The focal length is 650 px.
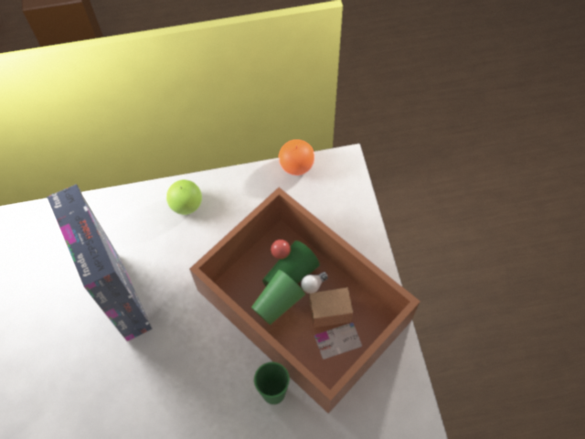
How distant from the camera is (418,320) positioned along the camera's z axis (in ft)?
7.39

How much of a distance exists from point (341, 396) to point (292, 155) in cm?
54.3

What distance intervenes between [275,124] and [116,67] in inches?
20.03

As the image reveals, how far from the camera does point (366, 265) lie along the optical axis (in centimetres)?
129.8

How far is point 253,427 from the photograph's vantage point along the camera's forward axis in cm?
127.1

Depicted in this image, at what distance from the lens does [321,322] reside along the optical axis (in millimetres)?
1337

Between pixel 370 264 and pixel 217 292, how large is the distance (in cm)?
31.0

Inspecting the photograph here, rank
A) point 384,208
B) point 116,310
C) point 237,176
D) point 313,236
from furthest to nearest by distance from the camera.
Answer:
point 384,208
point 237,176
point 313,236
point 116,310

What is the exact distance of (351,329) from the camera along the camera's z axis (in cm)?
135.7

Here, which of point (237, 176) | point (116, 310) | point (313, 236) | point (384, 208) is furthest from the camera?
point (384, 208)

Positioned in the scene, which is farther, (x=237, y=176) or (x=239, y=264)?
(x=237, y=176)

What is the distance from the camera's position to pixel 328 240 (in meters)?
1.35

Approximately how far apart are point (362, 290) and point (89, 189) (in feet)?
3.33

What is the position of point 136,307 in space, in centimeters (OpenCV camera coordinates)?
(-30.0, 17.0, 124.8)

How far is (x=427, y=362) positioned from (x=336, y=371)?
3.128 feet

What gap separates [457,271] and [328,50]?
1.04 meters

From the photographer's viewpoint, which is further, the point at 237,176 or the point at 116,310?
the point at 237,176

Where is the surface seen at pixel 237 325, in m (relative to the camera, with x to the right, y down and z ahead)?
(-0.114, 0.218, 1.342)

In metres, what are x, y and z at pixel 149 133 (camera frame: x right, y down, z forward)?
(-0.401, -0.240, 1.819)

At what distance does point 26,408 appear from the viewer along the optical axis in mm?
1294

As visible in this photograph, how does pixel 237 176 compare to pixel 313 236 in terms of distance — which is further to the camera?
pixel 237 176

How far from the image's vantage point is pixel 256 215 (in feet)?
4.45

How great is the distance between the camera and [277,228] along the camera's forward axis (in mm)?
1472
